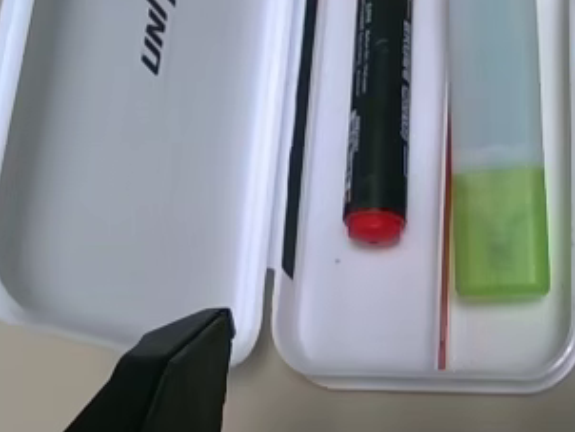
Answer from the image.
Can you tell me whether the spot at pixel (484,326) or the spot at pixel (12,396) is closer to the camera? spot at pixel (484,326)
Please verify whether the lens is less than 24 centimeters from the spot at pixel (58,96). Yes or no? Yes
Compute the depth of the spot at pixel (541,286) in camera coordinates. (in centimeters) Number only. 19.3
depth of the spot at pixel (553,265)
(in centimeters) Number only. 20.0
